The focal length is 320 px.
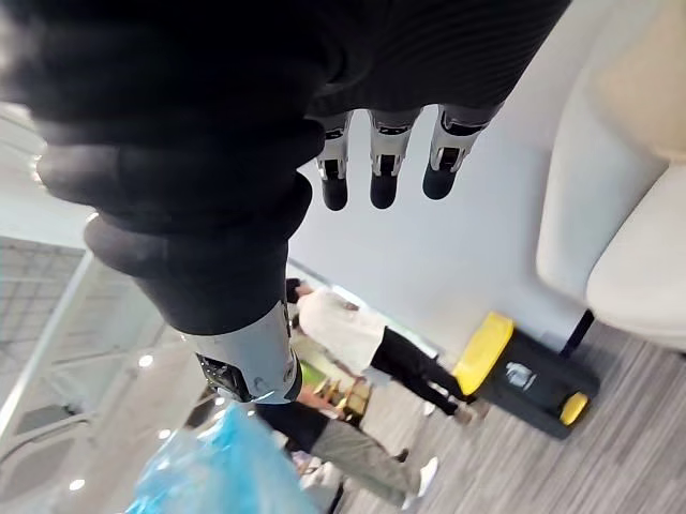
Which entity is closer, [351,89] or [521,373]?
[351,89]

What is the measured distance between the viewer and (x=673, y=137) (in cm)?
63.0

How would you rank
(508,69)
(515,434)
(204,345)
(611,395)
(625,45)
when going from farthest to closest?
1. (515,434)
2. (611,395)
3. (625,45)
4. (204,345)
5. (508,69)

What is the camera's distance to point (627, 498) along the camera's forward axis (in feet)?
2.794

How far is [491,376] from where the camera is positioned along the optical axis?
127.4 centimetres

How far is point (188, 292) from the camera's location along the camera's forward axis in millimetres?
89

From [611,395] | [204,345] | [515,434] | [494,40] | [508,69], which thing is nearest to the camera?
[494,40]

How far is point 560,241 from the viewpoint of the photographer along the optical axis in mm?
999

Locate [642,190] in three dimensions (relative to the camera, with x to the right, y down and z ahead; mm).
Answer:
(748, -193, 780)

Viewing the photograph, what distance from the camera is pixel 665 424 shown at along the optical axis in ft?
2.870

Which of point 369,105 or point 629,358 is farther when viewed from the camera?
point 629,358

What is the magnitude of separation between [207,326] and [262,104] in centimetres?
8.0

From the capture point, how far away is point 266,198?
0.236ft

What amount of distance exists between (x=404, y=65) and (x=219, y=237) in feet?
0.196

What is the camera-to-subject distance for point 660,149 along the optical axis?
2.146ft

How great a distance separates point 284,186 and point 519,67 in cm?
7.7

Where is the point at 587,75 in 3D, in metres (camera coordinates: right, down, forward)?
(0.641, -0.492, 0.812)

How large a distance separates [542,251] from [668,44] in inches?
23.82

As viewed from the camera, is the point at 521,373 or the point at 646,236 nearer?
the point at 646,236

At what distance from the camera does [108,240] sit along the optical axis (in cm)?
7.2

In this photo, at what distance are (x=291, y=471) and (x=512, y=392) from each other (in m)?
1.296

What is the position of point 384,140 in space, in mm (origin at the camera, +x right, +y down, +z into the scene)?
(23, -59, 150)

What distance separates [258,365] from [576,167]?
1.056 metres
